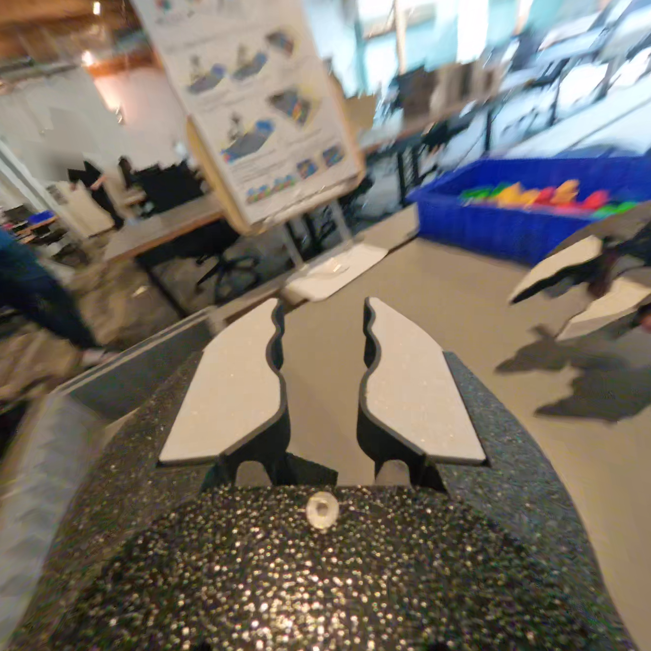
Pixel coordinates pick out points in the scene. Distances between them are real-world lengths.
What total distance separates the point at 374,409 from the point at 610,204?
29.84 inches

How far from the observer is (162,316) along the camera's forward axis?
8.067ft

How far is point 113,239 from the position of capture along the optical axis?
1.765 metres

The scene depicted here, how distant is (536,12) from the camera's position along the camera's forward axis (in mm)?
4335

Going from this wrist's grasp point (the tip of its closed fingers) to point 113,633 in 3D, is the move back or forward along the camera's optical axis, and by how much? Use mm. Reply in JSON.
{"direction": "back", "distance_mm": 106}

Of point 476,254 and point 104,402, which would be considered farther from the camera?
point 476,254

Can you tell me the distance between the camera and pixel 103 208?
414.1 centimetres

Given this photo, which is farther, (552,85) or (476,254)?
(552,85)

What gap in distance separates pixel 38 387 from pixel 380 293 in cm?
287.9

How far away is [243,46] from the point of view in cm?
49.4

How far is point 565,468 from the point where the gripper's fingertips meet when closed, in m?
0.298

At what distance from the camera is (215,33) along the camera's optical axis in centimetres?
47.4

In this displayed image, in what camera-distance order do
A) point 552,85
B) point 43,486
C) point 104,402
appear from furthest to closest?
point 552,85
point 104,402
point 43,486

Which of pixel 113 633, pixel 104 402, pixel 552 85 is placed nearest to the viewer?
pixel 113 633

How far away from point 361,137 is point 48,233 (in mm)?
5328

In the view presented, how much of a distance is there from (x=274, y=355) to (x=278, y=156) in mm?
598

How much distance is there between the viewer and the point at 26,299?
67.63 inches

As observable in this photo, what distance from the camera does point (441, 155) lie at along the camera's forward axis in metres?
3.064

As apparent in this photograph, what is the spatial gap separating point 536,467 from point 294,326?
501 millimetres

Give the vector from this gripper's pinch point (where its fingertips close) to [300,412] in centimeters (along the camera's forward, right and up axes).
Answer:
(24.9, -3.6, -13.6)

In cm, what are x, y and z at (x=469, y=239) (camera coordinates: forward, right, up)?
(58.2, 30.7, 18.2)

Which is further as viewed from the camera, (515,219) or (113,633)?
(515,219)

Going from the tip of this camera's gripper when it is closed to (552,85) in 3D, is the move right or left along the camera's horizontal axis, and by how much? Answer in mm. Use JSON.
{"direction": "right", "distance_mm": 2843}

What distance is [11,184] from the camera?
4.448 metres

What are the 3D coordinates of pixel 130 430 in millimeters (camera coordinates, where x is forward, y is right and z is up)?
(67, -48, -26)

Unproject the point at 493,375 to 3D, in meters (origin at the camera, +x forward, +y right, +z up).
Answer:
(0.352, 0.216, -0.064)

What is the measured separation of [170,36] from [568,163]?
2.577 ft
